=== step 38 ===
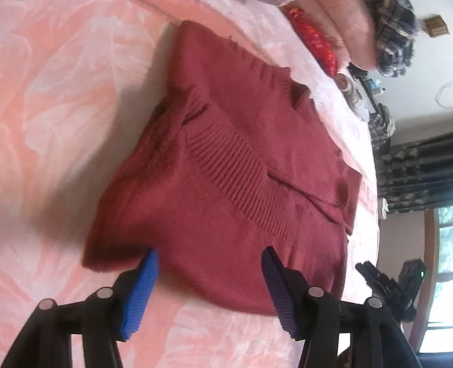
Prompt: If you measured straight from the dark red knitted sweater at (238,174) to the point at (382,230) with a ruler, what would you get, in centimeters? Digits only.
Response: 233.4

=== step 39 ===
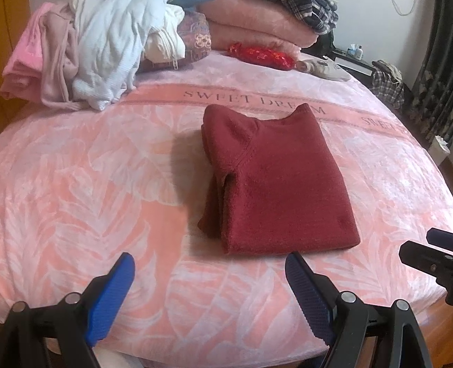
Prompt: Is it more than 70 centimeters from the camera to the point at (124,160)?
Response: no

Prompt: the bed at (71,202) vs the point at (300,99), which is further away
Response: point at (300,99)

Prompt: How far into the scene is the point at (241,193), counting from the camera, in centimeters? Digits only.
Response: 28.0

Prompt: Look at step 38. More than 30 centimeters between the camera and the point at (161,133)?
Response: no

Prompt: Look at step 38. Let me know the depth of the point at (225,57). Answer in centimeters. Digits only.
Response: 26.8

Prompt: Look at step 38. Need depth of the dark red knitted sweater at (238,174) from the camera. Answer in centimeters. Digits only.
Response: 24.5

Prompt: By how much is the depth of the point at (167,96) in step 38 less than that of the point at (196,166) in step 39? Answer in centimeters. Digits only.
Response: 17.7

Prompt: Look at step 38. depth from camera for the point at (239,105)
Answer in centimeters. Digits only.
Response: 26.6

